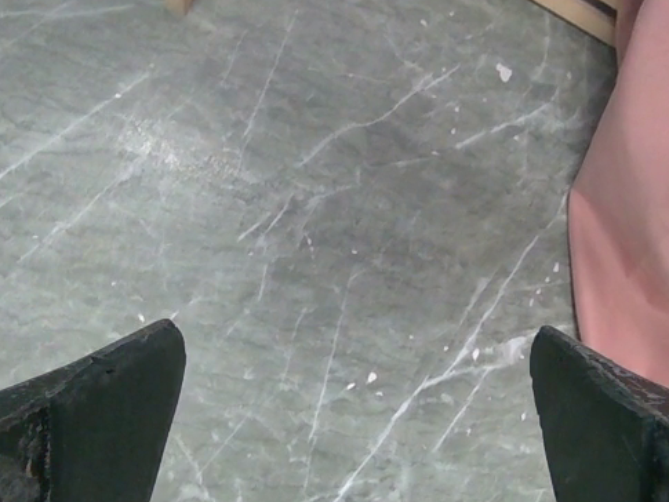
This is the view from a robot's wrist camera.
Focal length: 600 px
front-most of the point at (186, 275), the point at (516, 269) - The point at (186, 275)
front-most of the point at (322, 465), the point at (461, 175) - The point at (322, 465)
lens-to-point at (450, 349) distance - 348 millimetres
